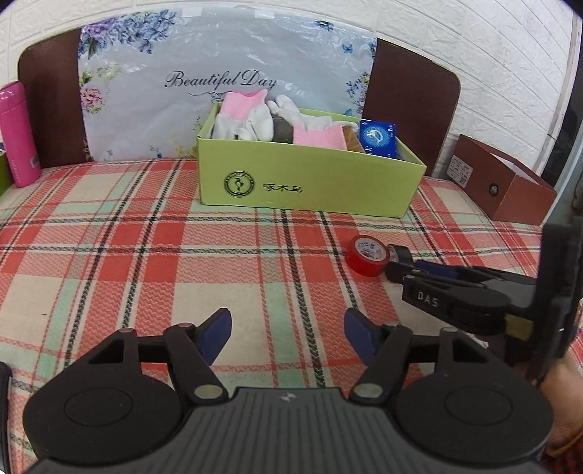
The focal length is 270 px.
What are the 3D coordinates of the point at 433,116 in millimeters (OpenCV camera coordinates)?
(291, -259, 439)

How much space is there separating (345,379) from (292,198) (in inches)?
8.47

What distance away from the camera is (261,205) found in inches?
12.89

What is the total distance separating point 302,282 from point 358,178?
146 mm

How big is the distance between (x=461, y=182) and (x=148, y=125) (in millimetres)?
629

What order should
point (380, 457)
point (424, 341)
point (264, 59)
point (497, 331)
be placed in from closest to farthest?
point (380, 457) < point (424, 341) < point (497, 331) < point (264, 59)

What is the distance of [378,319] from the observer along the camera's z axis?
0.236 metres

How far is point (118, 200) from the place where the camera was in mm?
301

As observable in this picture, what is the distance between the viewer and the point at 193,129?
39.7cm

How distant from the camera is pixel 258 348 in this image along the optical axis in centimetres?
19.9

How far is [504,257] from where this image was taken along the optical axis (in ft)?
1.154

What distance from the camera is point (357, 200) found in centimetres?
33.6

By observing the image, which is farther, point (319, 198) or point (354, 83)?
point (354, 83)

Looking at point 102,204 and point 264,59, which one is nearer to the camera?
point 102,204

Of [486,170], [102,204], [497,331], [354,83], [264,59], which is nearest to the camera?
[497,331]

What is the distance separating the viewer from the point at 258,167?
29.1 cm

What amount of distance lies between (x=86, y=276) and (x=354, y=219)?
0.323 meters

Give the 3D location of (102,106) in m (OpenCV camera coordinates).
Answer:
(-0.304, -0.230, 0.322)

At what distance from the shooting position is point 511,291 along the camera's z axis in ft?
0.488

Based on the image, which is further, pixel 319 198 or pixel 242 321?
pixel 319 198

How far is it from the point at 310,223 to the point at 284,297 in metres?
0.116

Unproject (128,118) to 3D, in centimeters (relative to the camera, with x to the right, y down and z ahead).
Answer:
(-26.1, -21.1, 35.3)

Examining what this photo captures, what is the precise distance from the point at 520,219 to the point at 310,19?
592 mm
